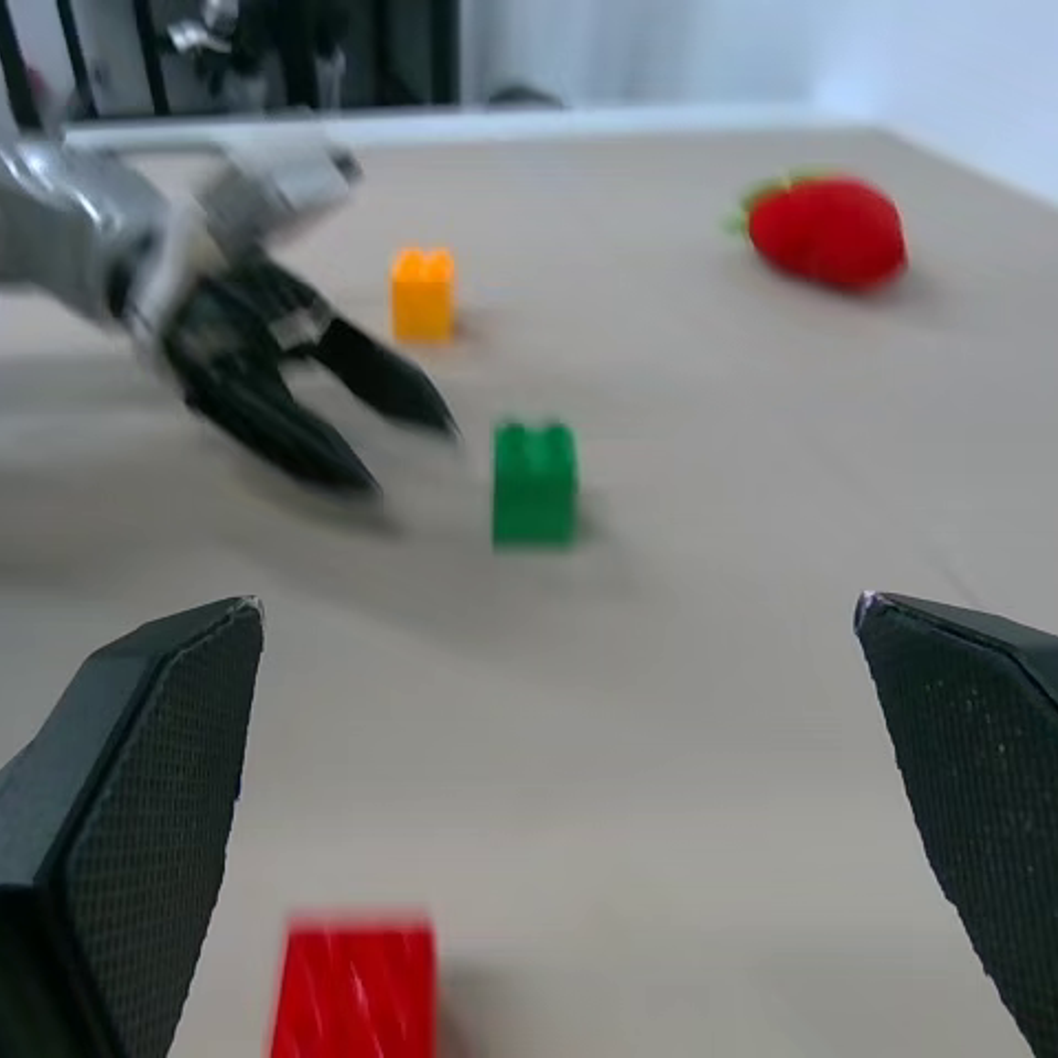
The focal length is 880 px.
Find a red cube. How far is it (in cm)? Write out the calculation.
Pixel: (353, 995)
Edges: (278, 984), (435, 984)
Apparent size = 435 - 278 = 157 px
True size ≈ 3.0 cm
Depth = focal length * true size / apparent size = 880 * 3.0 / 157 = 16.8 cm
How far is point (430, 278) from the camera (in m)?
0.434
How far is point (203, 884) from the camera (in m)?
0.081
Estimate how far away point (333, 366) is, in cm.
37.2
